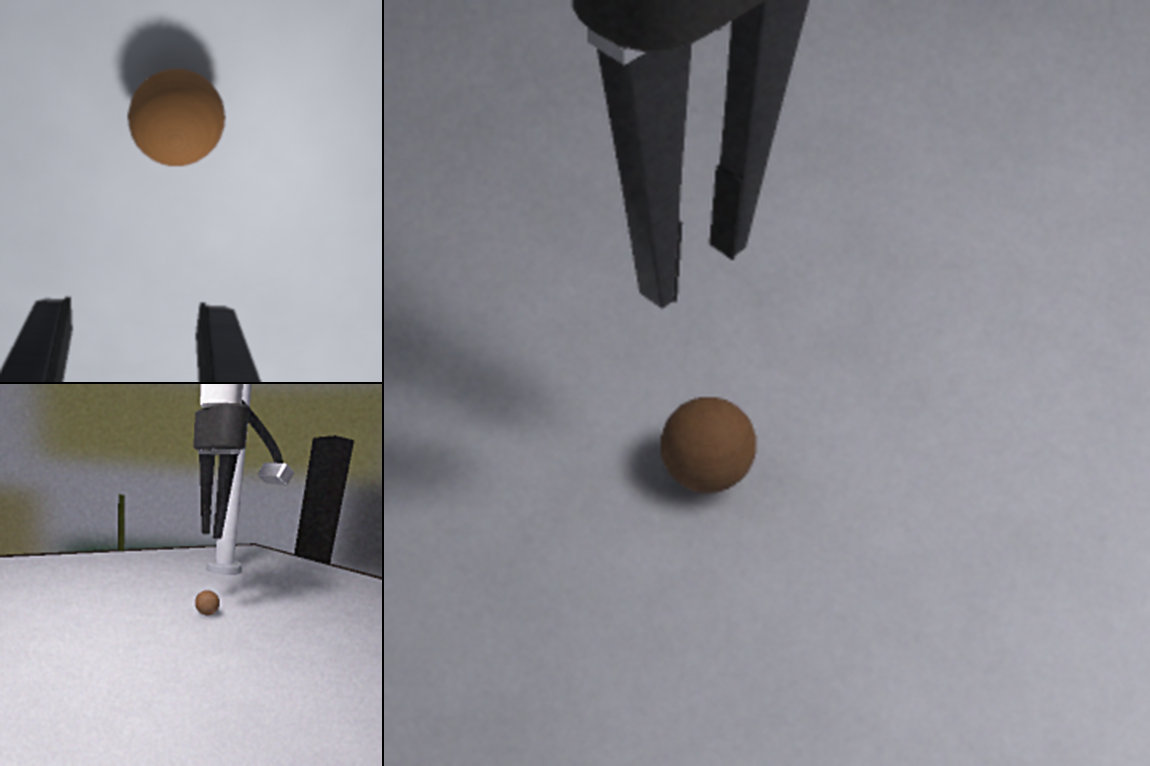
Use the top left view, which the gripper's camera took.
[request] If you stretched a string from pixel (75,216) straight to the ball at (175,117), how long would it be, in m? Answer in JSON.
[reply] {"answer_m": 0.099}
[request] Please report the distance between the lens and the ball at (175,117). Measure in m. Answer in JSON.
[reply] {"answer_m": 0.190}
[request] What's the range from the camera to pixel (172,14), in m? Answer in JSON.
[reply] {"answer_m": 0.205}
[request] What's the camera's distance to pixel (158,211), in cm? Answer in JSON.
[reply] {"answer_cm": 26.2}
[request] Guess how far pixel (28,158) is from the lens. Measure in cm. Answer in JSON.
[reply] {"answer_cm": 24.4}
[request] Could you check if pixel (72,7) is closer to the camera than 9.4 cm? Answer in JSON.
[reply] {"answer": false}
